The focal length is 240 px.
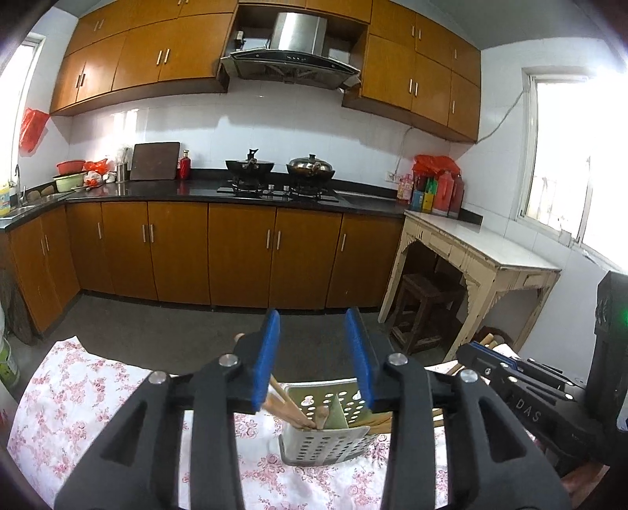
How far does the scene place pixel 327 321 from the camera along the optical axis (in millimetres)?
1588

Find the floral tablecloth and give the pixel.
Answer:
(79, 392)

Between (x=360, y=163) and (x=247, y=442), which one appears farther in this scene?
(x=360, y=163)

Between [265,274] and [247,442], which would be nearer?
[247,442]

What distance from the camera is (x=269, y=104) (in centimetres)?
152.1

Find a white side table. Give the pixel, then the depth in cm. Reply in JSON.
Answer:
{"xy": [491, 251], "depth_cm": 82.3}

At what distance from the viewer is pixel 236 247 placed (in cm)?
133.1

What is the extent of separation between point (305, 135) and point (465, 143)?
1430 mm

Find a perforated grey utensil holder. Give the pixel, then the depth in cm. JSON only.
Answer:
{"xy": [326, 443], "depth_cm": 21.3}

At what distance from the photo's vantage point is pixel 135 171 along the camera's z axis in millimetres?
1411

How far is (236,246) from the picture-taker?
1330 mm

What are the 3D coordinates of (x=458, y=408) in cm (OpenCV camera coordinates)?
(5.1, 5.4, 6.1)

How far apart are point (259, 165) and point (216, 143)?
567 mm

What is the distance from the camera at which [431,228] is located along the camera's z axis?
113.6cm

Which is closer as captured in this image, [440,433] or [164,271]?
[440,433]

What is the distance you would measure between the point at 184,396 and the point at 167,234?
140.6 cm

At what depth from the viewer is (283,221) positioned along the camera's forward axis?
1323 millimetres

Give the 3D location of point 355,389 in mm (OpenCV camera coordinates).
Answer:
(53, 167, 266)

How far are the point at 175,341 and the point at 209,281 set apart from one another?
17.05 inches

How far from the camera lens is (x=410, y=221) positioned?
135.1cm
